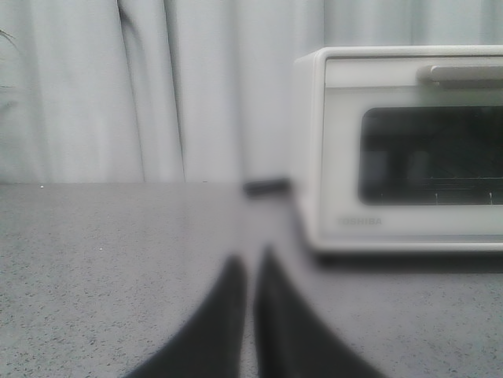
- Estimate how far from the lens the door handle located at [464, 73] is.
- 29.2 cm.
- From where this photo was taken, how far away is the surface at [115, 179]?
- 70.5 cm.
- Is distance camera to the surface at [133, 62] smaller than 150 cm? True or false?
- True.
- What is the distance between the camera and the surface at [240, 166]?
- 69.6 cm.
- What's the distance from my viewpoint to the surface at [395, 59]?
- 31.4 cm.
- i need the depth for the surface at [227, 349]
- 6.8 cm.
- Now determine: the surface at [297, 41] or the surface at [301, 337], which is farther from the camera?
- The surface at [297, 41].
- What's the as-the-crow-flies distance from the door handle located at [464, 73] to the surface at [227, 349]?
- 29.6 cm.
